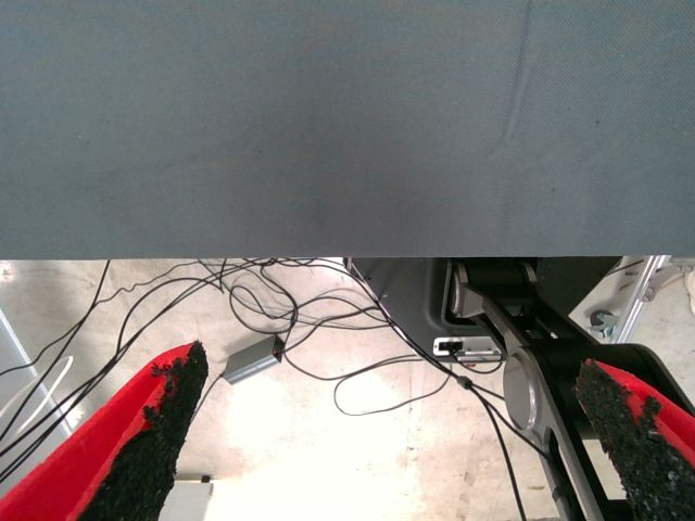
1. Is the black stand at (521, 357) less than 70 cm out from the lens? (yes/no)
Yes
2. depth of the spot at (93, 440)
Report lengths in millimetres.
It's about 68 mm away.
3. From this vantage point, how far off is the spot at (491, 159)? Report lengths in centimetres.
The spot at (491, 159) sits about 22.3 cm away.
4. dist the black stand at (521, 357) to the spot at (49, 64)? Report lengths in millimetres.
approx 567 mm
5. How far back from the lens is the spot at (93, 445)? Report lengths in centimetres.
6.7 cm from the camera.
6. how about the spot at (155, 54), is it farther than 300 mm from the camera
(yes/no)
No
